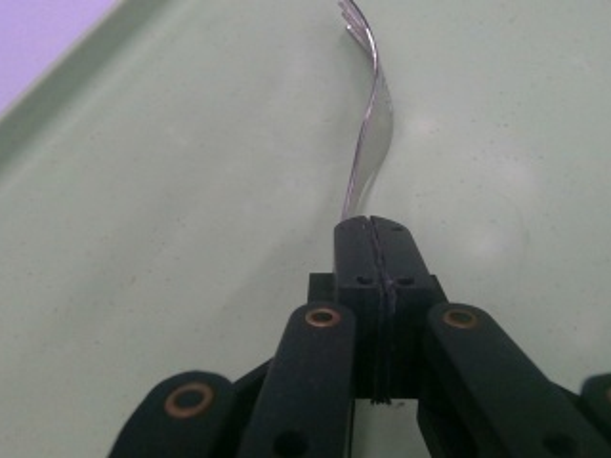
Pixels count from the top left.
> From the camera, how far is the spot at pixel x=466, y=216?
0.120m
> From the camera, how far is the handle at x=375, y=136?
0.132m
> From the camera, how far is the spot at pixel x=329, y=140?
0.134m
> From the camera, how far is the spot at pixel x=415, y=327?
0.076m
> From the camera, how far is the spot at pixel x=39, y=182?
0.140m
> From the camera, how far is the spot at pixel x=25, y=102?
0.139m
